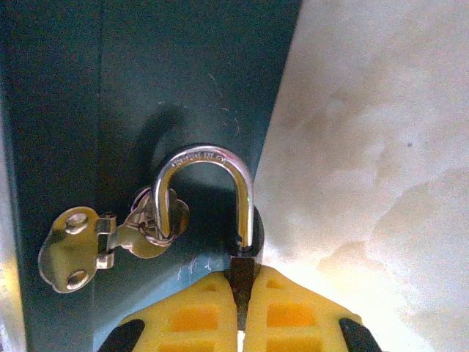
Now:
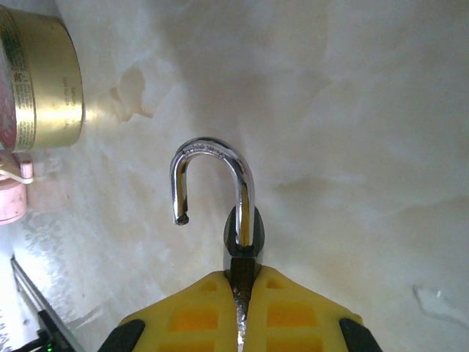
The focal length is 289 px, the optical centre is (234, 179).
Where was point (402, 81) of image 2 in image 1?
[280, 173]
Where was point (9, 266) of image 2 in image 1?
out of view
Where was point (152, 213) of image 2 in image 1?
hidden
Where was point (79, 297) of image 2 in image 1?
out of view
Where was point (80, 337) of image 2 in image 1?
out of view
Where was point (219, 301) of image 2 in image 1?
on the gripper
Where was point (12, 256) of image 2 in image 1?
out of view
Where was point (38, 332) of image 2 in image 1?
out of view
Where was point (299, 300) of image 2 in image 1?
on the gripper
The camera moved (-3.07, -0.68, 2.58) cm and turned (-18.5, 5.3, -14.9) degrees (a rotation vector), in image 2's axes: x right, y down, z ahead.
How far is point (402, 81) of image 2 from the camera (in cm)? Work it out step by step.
Match in image 1: (280, 173)
Lens distortion: small
With the camera's turn undone = (280, 173) rotated by (18.5, -5.3, 14.9) degrees = (267, 87)
Parallax in x = 267 − 402 = -135 px
Pixels from centre = 267 − 234 = 33 px
Depth = (focal length × move right − pixels from centre × move ahead) ÷ parallax = (289 × (-3.07) − 33 × 2.58) ÷ (-135) = (-887.23 − 85.14) ÷ (-135) = -972.37 ÷ (-135) = 7.2 cm
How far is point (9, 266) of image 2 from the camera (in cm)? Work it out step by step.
Match in image 1: out of view, so can't triangulate
Depth by eye ≈ 61.4 cm
